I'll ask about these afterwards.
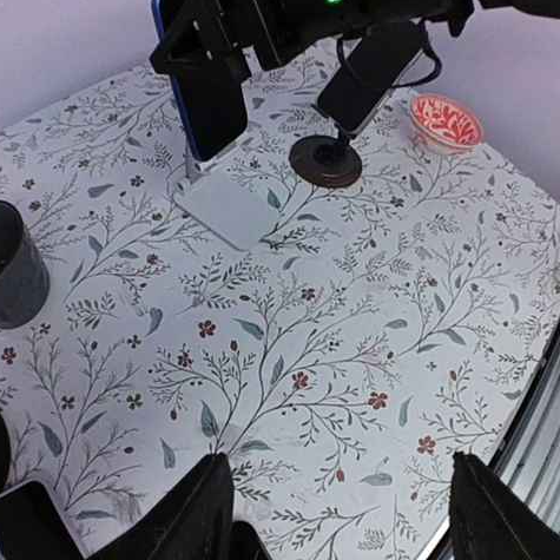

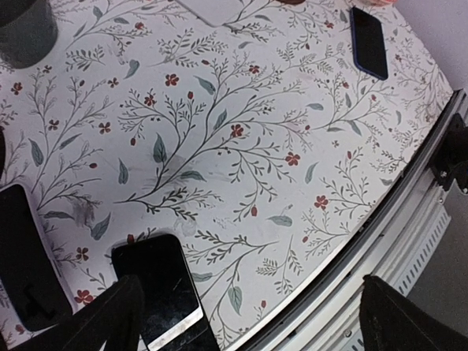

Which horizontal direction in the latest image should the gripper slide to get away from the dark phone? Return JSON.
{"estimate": "right"}
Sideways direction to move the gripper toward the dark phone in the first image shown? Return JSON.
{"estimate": "right"}
